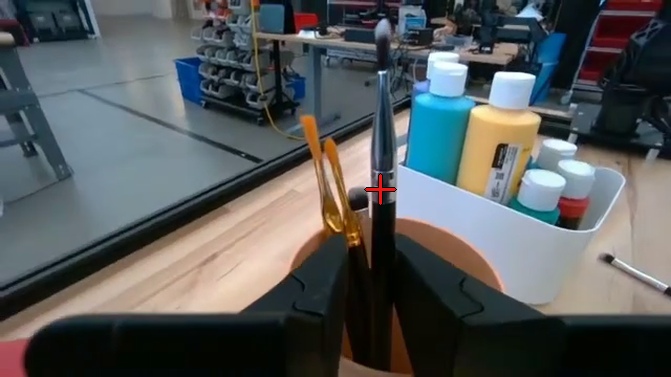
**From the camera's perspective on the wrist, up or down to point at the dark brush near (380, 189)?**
Up.

